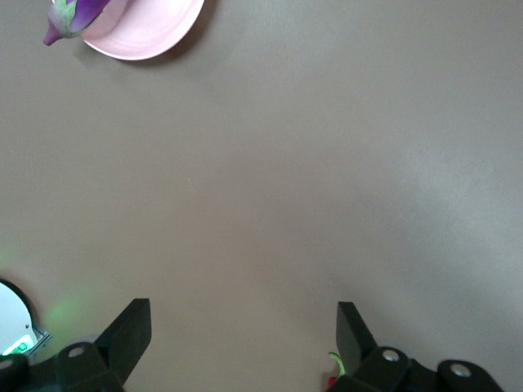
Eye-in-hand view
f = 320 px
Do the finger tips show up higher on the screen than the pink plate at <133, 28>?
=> No
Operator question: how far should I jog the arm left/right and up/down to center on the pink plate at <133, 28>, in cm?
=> Left: 14.3 cm, up: 24.4 cm
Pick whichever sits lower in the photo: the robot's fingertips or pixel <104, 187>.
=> The robot's fingertips
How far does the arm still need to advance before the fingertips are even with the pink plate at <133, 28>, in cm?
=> Around 22.7 cm
